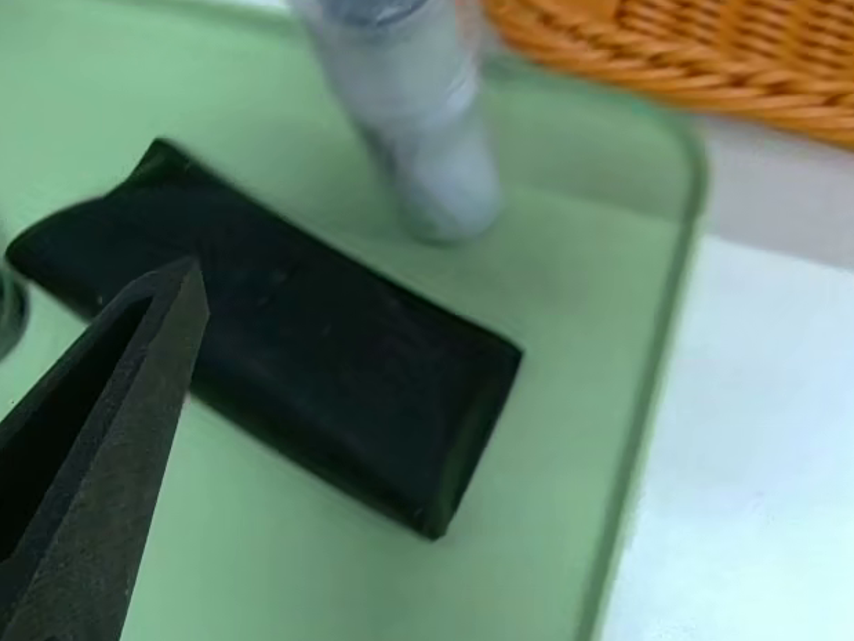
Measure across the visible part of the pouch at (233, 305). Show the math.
True size: about 16.7 cm
Edges: (66, 208), (483, 449)
Apparent size = sqrt((483 - 66)^2 + (449 - 208)^2) = 482 px
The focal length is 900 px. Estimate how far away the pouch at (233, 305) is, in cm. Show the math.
Distance = focal length * true size / apparent size = 900 * 16.7 / 482 = 31.2 cm
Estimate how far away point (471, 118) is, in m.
0.248
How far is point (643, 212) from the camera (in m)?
0.325
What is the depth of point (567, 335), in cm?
31.9
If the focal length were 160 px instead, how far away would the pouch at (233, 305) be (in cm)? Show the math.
Distance = focal length * true size / apparent size = 160 * 16.7 / 482 = 5.5 cm
